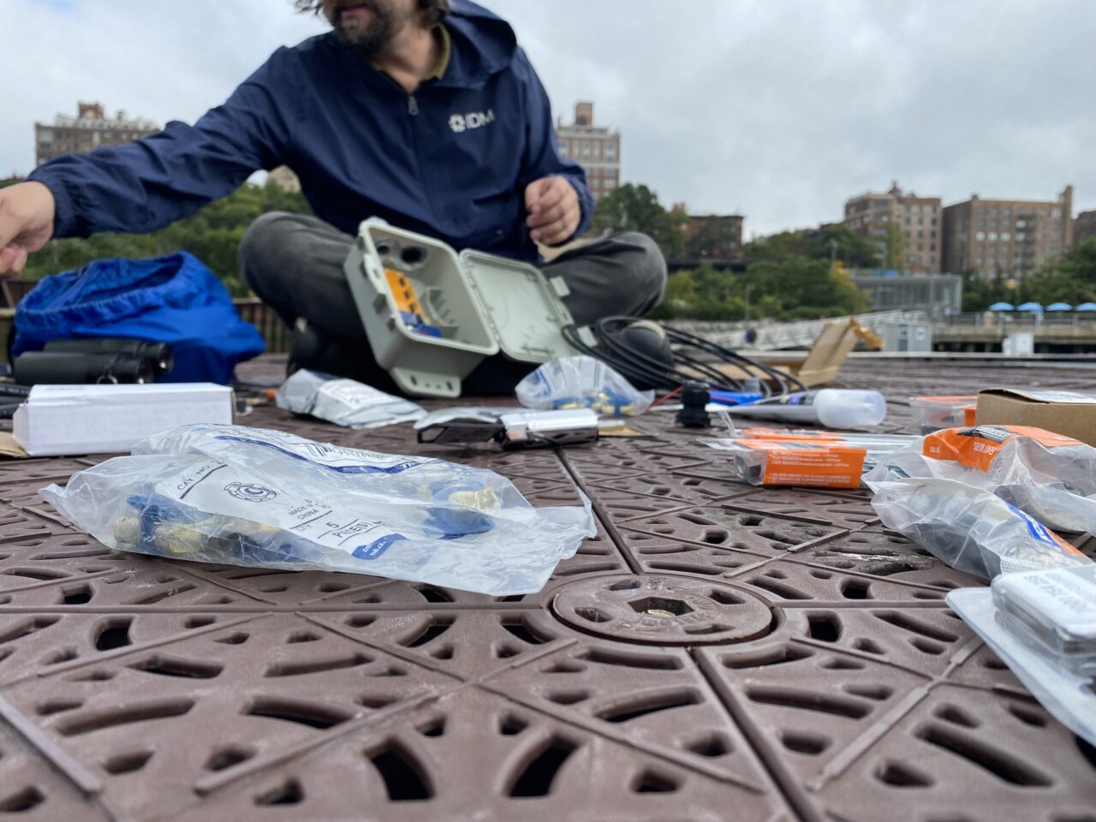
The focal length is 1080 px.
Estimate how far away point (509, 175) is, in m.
1.549
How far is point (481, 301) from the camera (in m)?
1.421
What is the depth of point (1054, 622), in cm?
50.4
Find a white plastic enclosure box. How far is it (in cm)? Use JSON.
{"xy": [450, 308], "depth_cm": 142.6}
